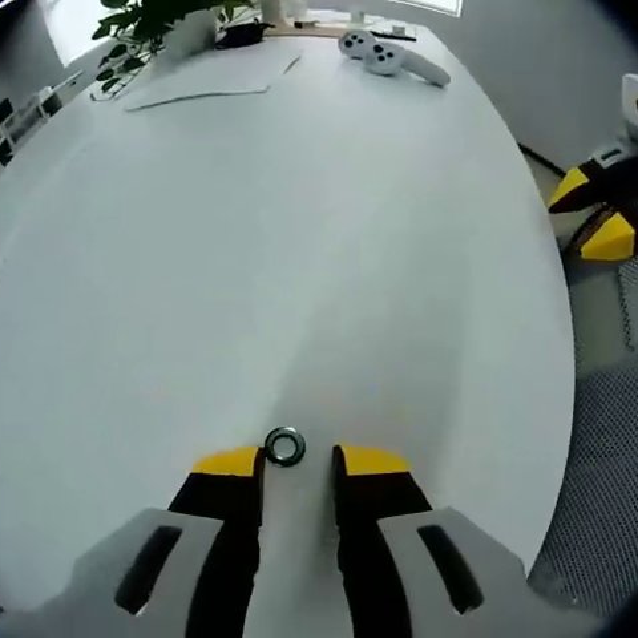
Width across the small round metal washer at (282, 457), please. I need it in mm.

20 mm

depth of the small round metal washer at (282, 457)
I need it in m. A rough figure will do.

0.12 m

